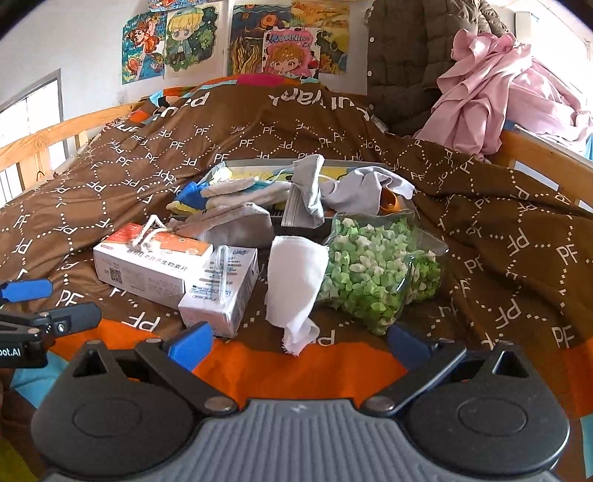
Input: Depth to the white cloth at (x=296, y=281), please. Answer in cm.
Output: It's roughly 24.2 centimeters from the lens.
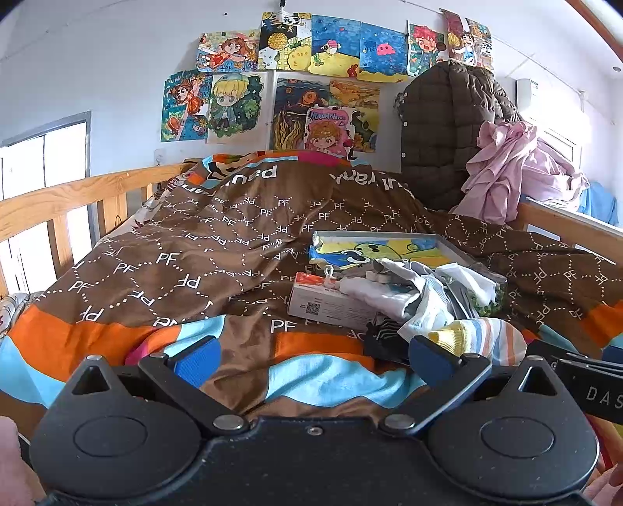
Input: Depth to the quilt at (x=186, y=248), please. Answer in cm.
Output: It's roughly 44.4 centimeters from the lens.
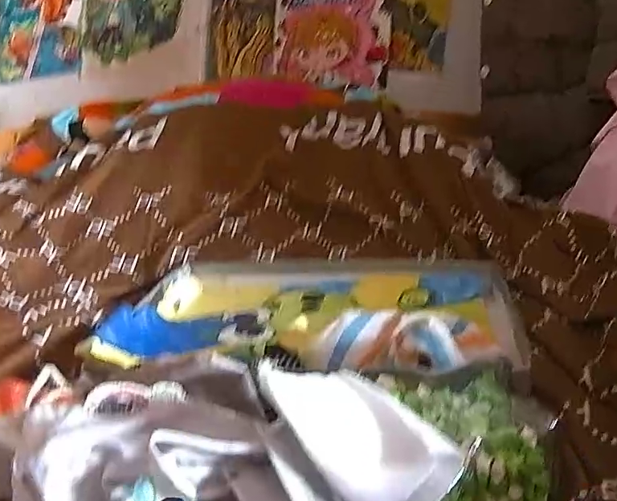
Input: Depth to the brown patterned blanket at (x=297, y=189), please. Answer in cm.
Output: It's roughly 80.0 centimeters from the lens.
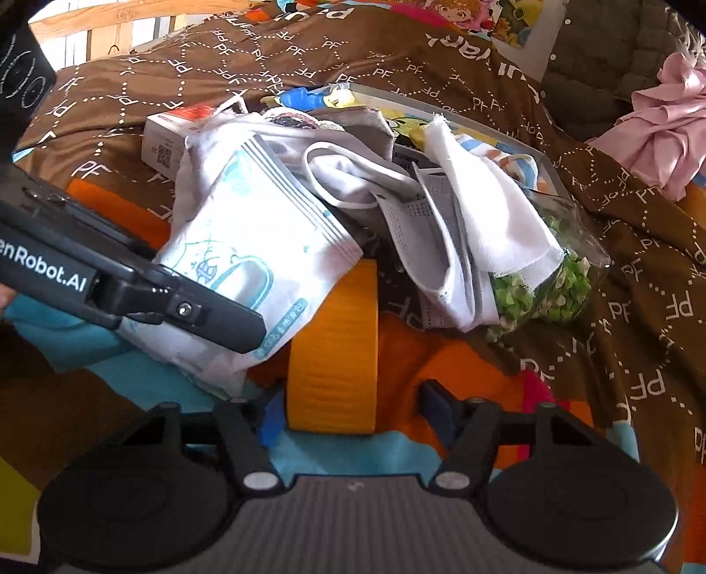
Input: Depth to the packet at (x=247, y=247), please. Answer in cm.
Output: It's roughly 13.0 centimeters from the lens.
